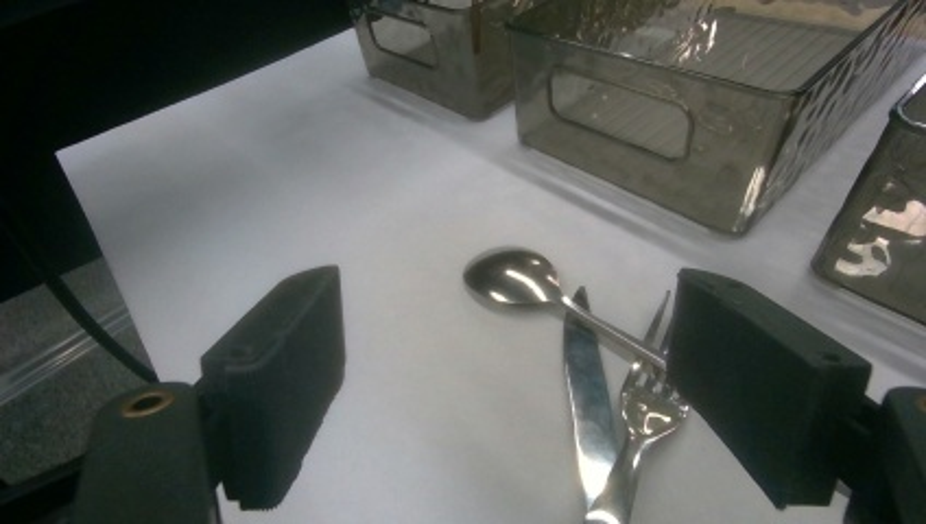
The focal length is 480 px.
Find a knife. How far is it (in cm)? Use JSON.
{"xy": [586, 385], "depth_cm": 18.6}
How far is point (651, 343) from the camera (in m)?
0.196
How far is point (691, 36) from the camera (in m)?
0.384
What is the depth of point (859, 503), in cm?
6.2
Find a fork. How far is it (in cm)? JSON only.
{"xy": [654, 407], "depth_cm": 17.8}
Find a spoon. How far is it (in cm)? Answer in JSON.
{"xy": [512, 278], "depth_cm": 23.3}
